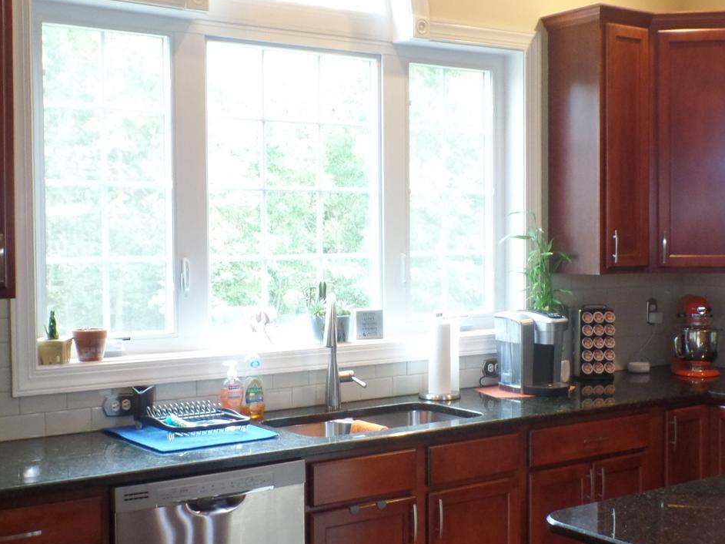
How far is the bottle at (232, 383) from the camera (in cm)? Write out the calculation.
Edges: (234, 362), (230, 410)
Real size: about 16.9 cm
Size in pixels = sqrt((234 - 230)^2 + (410 - 362)^2) = 48 px
Focal length: about 1050 px
Depth = focal length * real size / size in pixels = 1050 * 16.9 / 48 = 369.7 cm
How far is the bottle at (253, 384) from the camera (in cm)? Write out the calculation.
Edges: (254, 355), (254, 421)
Real size: about 23.3 cm
Size in pixels = 421 - 355 = 66 px
Depth = focal length * real size / size in pixels = 1050 * 23.3 / 66 = 370.7 cm
